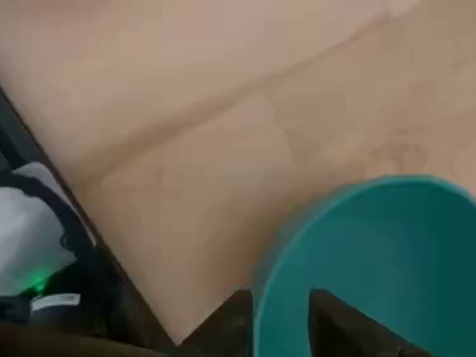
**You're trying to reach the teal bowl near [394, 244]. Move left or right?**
Right, that's it.

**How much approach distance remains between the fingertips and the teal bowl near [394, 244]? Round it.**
Estimated 15 centimetres.

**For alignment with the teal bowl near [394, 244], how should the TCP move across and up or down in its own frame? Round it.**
The gripper should go 8 centimetres to the right and 4 centimetres down.

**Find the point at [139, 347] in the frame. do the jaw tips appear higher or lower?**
The jaw tips are higher in the frame.

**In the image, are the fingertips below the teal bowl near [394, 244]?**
Yes.

